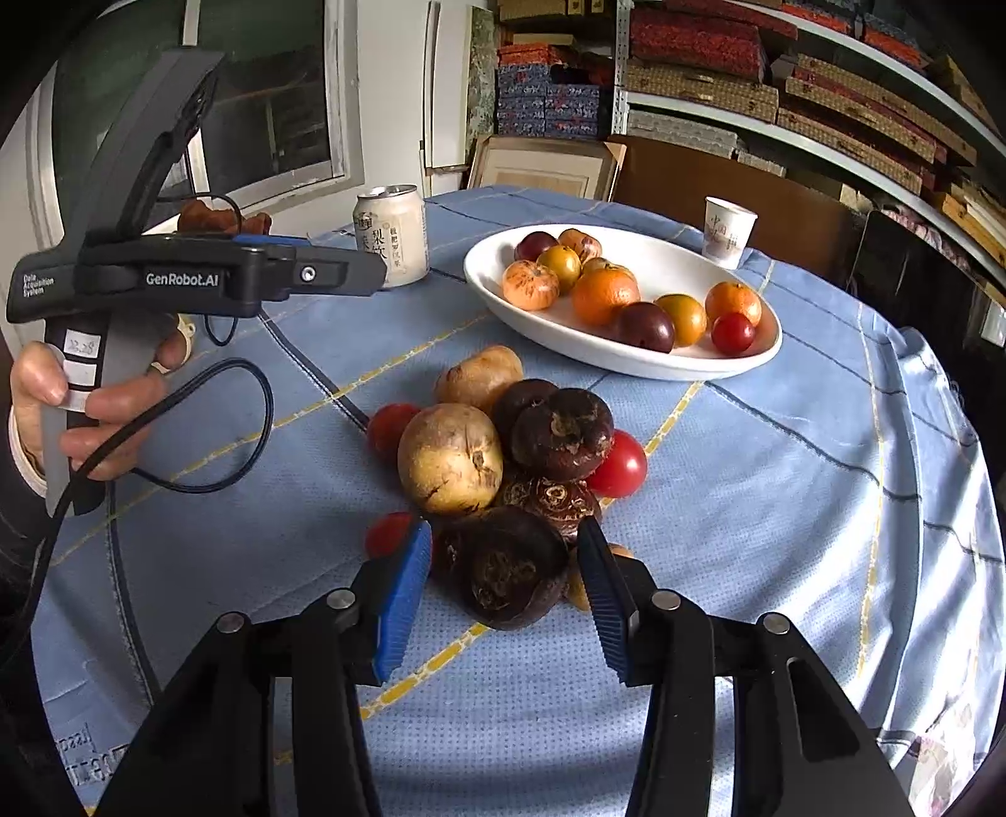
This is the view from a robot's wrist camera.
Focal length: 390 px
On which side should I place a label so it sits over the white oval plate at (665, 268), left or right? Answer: Right.
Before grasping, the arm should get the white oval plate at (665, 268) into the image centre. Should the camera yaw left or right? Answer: Right.
